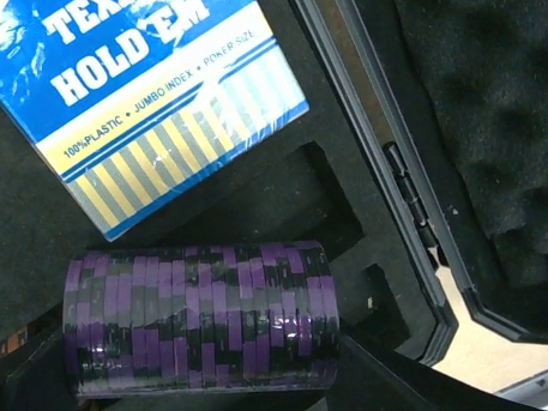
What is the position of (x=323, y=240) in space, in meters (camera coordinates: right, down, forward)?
(0.017, 0.012, 0.186)

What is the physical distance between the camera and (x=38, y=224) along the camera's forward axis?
13.7cm

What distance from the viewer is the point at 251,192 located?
7.06 inches

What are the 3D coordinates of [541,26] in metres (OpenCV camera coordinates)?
(0.071, -0.048, 0.147)

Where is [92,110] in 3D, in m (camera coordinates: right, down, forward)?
(-0.044, -0.023, 0.121)

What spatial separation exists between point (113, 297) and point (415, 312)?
119 mm

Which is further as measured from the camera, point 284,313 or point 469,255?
point 469,255

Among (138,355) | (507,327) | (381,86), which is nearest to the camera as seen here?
(138,355)

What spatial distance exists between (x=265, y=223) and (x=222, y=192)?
0.127 feet

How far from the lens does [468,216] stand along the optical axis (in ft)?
0.618

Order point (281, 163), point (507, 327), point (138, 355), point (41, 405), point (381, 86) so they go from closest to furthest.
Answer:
point (41, 405)
point (138, 355)
point (381, 86)
point (281, 163)
point (507, 327)

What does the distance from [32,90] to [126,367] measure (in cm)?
6.8

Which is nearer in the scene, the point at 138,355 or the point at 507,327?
the point at 138,355

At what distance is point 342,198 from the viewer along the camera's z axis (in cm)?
17.1

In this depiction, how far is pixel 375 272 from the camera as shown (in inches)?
7.59

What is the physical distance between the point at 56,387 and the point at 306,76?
102 millimetres

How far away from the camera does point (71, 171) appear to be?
0.407ft

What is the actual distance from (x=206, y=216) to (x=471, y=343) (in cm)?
18.5

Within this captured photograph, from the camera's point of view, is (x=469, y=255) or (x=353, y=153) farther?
(x=469, y=255)

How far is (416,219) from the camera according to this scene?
17.9 centimetres

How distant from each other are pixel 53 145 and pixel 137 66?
0.092 ft

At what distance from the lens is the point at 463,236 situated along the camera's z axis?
18.6 centimetres

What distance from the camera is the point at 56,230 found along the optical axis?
0.139 metres
